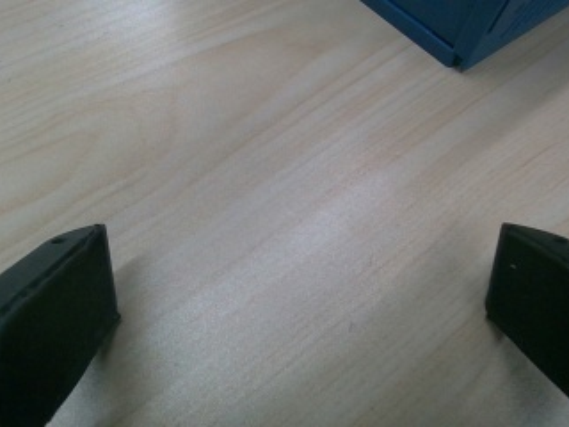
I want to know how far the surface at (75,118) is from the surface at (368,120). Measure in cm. 9.4 cm
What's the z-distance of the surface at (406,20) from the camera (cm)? 14.0 cm
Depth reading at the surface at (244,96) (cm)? 12.7 cm
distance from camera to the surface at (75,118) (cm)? 12.0 cm
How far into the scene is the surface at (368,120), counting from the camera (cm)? 12.5 cm
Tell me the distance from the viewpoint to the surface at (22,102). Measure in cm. 12.2 cm
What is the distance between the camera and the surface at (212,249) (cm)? 10.3 cm
